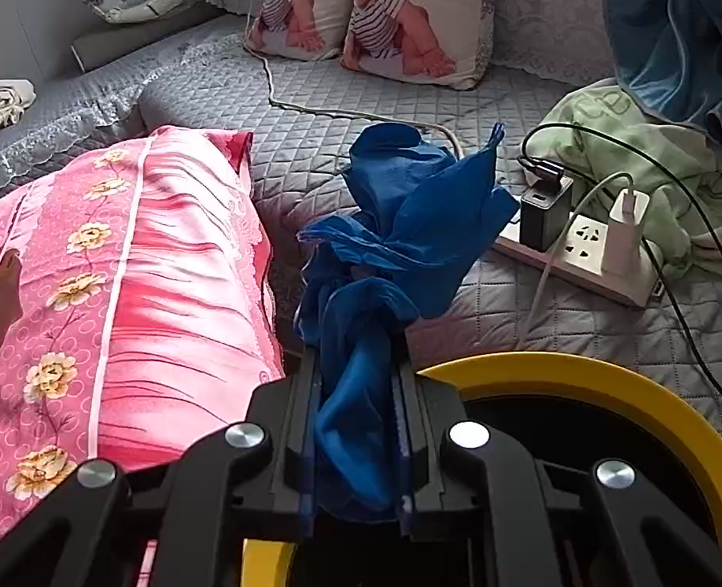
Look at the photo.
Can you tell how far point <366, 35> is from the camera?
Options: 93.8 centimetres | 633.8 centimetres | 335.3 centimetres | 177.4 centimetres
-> 93.8 centimetres
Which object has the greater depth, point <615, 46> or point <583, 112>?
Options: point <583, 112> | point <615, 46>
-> point <615, 46>
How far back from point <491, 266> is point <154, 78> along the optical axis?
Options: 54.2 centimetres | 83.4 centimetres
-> 83.4 centimetres
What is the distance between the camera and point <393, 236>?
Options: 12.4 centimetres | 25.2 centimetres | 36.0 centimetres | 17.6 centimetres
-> 12.4 centimetres
